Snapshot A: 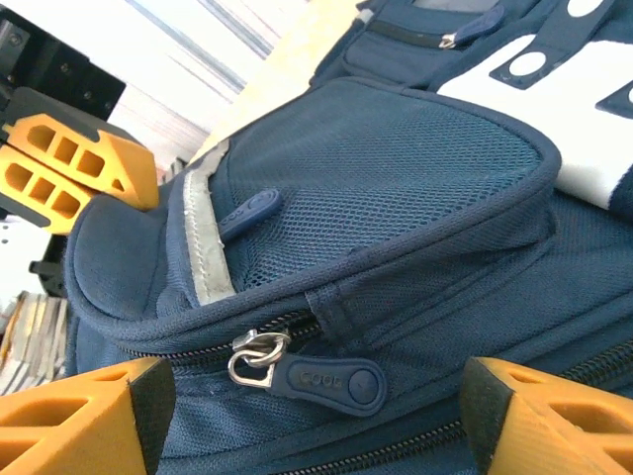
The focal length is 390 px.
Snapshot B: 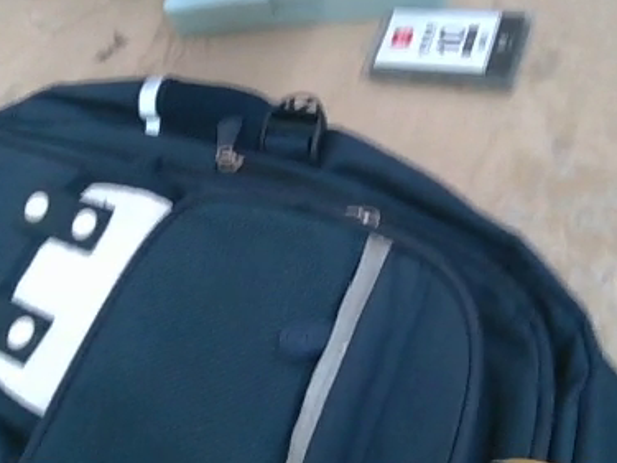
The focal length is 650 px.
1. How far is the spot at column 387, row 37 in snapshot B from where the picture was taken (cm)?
41.1
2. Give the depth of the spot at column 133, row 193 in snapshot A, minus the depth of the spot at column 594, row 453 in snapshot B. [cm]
-3.9
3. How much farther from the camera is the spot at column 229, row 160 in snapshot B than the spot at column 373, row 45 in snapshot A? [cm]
5.4
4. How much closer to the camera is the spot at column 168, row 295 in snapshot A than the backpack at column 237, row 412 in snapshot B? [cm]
10.2
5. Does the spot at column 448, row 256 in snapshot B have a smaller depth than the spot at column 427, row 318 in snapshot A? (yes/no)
No.
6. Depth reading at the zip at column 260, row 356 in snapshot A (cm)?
10.8
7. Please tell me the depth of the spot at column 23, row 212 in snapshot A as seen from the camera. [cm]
16.6
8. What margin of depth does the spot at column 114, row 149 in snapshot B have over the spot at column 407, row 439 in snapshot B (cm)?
11.9
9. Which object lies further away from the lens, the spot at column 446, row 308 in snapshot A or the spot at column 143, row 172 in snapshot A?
spot at column 143, row 172 in snapshot A
